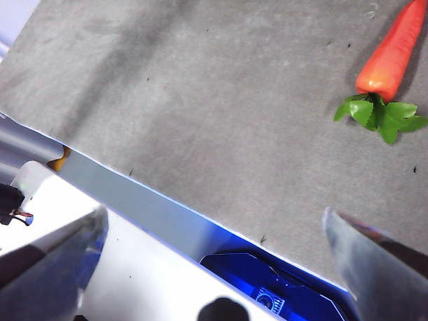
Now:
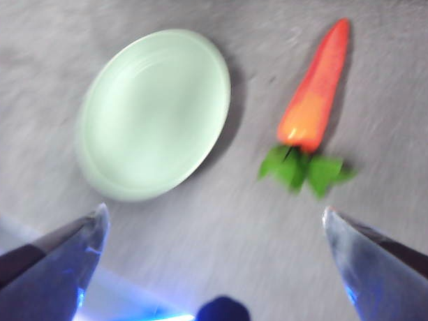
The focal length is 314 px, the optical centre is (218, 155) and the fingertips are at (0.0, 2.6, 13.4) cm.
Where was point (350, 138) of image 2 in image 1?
[423, 94]
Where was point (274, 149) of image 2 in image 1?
[350, 98]
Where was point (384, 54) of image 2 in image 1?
out of view
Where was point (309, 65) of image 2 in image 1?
[387, 31]
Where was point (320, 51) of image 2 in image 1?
[398, 19]
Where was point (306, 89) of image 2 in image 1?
[385, 48]
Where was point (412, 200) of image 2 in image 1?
out of view
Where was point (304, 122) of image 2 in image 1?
[382, 73]
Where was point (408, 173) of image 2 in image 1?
out of view
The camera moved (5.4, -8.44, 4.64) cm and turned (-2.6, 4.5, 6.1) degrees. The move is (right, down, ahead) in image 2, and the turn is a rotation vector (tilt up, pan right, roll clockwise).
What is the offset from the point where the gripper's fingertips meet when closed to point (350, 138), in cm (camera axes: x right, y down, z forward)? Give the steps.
Same point in image 1: (423, 94)
Lens distortion: small
Corrected for the turn = (423, 94) rotated by (2.6, -4.5, -6.1) degrees = (384, 63)
Shift in y = 63 − 138 = -75 px
Pixels from centre = 63 − 155 = -92 px
Depth = (focal length × move down − pixels from centre × move ahead) ÷ shift = (314 × (-8.44) − (-92) × 4.64) ÷ (-75) = (-2650.16 − (-426.88)) ÷ (-75) = -2223.28 ÷ (-75) = 29.6 cm
Right of the camera = (x − centre x) × depth ÷ focal length = (350 − 218) × 29.6 ÷ 314 = 12.4 cm
Down from the camera = (y − centre y) × depth ÷ focal length = (138 − 155) × 29.6 ÷ 314 = -1.6 cm
From the fingertips = (right, down, depth) − fingertips = (12.4, -1.6, 29.6) − (0.0, 2.6, 13.4) = (12.4, -4.2, 16.2) cm
Between the fingers? no
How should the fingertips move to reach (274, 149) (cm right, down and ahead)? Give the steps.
Same point in image 1: (350, 98)
Lens distortion: small
Corrected for the turn = (350, 98) rotated by (2.6, -4.5, -6.1) degrees = (316, 73)
Shift in y = 73 − 149 = -76 px
Pixels from centre = 73 − 155 = -82 px
Depth = (focal length × move down − pixels from centre × move ahead) ÷ shift = (314 × (-8.44) − (-82) × 4.64) ÷ (-76) = (-2650.16 − (-380.48)) ÷ (-76) = -2269.68 ÷ (-76) = 29.9 cm
Right of the camera = (x − centre x) × depth ÷ focal length = (274 − 218) × 29.9 ÷ 314 = 5.3 cm
Down from the camera = (y − centre y) × depth ÷ focal length = (149 − 155) × 29.9 ÷ 314 = -0.6 cm
From the fingertips = (right, down, depth) − fingertips = (5.3, -0.6, 29.9) − (0.0, 2.6, 13.4) = (5.3, -3.2, 16.5) cm
Between the fingers? no
